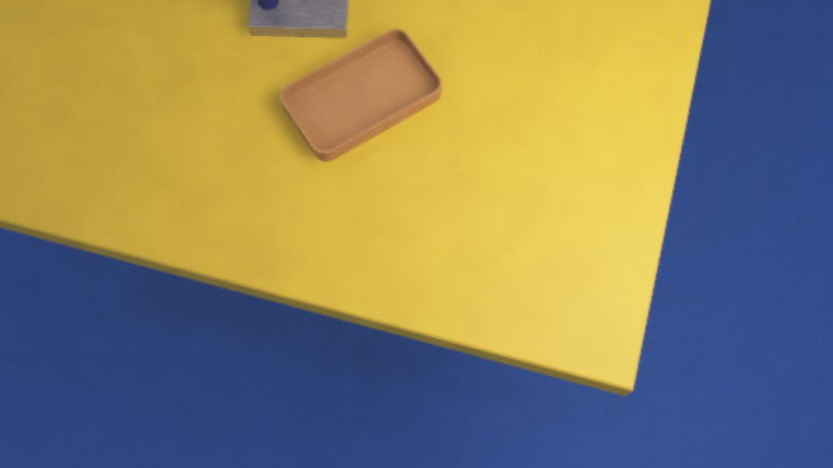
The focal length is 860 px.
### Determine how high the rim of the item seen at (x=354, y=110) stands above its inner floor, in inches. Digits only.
0.6

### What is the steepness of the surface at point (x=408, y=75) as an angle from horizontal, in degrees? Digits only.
0

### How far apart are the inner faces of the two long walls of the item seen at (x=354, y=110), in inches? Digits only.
3.3

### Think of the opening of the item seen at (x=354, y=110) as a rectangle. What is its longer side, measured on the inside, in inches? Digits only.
5.8

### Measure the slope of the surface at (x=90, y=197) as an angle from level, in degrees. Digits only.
0

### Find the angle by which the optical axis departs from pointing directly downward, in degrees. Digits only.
22

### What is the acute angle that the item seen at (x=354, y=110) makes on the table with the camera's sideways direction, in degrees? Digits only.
33

